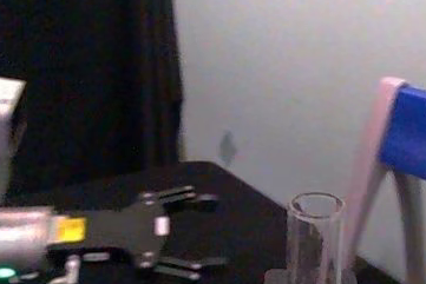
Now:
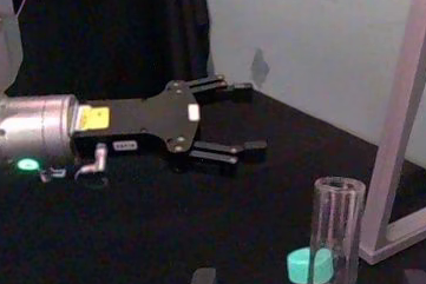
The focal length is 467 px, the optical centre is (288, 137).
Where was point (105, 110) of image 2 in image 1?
[80, 221]
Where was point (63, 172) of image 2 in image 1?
[36, 274]
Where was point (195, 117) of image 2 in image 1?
[162, 231]
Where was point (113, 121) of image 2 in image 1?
[87, 234]
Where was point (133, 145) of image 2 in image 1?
[104, 257]
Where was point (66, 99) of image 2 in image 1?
[45, 211]
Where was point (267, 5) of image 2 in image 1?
[238, 94]
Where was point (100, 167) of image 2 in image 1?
[71, 281]
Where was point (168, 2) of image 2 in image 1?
[144, 80]
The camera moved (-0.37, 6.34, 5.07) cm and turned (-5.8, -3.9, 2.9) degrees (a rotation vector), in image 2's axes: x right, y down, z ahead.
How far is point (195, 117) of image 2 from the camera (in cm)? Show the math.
Match in image 1: (162, 231)
Lens distortion: small
Corrected for the turn = (162, 231) rotated by (5.8, 3.9, -2.9) degrees = (201, 187)
Parallax in y = 187 − 117 = 70 px
Pixels from centre = 187 − 137 = 50 px
Depth = (focal length × move down − pixels from centre × move ahead) / parallax = (467 × 6.34 − 50 × 5.07) / 70 = (2960.78 − 253.5) / 70 = 2707.28 / 70 = 38.7 cm
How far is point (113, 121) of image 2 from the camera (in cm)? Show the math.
Match in image 1: (87, 234)
Lens distortion: small
Corrected for the turn = (87, 234) rotated by (5.8, 3.9, -2.9) degrees = (130, 192)
Parallax in y = 192 − 121 = 71 px
Pixels from centre = 192 − 137 = 55 px
Depth = (focal length × move down − pixels from centre × move ahead) / parallax = (467 × 6.34 − 55 × 5.07) / 71 = (2960.78 − 278.85) / 71 = 2681.93 / 71 = 37.8 cm
